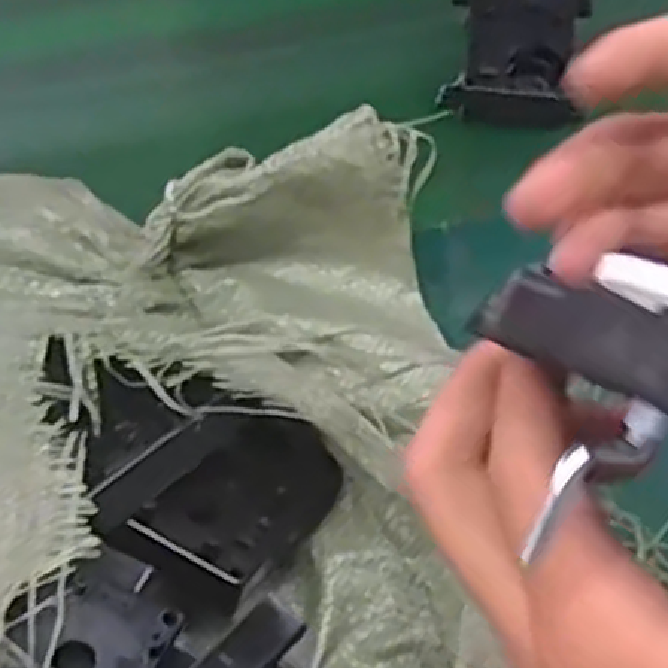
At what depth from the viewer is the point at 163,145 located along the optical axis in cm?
65.9

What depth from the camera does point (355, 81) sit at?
66.0cm

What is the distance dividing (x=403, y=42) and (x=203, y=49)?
13.3cm

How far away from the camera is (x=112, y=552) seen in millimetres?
364

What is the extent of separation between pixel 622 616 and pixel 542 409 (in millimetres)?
46

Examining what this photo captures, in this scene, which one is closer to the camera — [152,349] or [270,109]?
[152,349]

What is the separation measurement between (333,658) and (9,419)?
0.150 m

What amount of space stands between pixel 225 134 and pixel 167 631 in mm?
396

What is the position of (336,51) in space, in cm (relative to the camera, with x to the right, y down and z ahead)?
(0.1, -17.8, 68.1)

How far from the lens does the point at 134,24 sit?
2.406 feet

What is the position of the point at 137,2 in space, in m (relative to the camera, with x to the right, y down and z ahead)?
(-0.136, -0.230, 0.750)

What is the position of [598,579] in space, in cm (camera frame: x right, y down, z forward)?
(5.4, 5.1, 21.6)

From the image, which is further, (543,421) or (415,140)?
(415,140)

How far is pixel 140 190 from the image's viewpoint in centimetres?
64.2

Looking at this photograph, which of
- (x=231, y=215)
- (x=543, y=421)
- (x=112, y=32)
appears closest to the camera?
(x=543, y=421)

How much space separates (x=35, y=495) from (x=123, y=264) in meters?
0.121

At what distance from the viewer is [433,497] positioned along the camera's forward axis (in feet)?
0.813

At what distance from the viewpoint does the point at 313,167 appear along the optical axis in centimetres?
44.4

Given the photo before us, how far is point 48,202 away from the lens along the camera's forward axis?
43.1cm

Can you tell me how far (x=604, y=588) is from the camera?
216 mm

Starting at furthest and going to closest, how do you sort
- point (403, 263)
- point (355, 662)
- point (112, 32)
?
1. point (112, 32)
2. point (403, 263)
3. point (355, 662)

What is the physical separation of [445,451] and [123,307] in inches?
8.50
